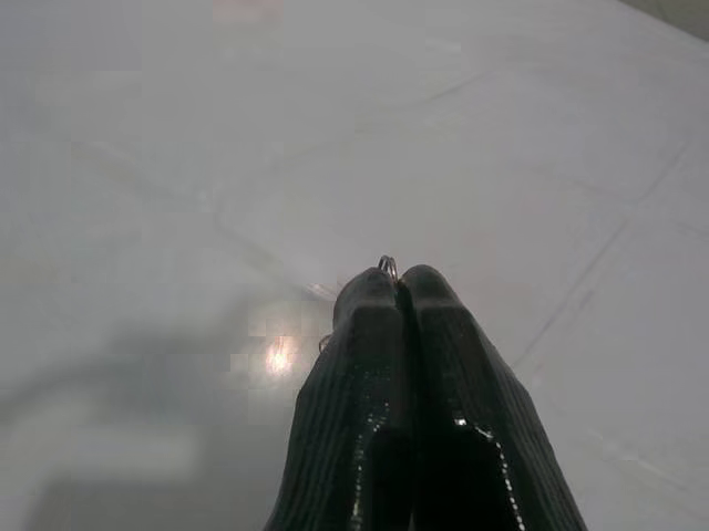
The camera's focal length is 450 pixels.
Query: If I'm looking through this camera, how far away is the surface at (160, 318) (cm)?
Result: The surface at (160, 318) has a depth from the camera of 12.1 cm.
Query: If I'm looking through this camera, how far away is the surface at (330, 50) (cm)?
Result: The surface at (330, 50) has a depth from the camera of 27.1 cm.
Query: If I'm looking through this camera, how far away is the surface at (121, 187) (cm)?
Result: The surface at (121, 187) has a depth from the camera of 15.9 cm.
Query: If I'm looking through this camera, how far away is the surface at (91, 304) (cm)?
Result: The surface at (91, 304) has a depth from the camera of 12.2 cm.
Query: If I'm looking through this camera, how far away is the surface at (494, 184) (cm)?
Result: The surface at (494, 184) has a depth from the camera of 18.3 cm.
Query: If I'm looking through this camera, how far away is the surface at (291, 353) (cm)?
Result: The surface at (291, 353) has a depth from the camera of 11.8 cm.
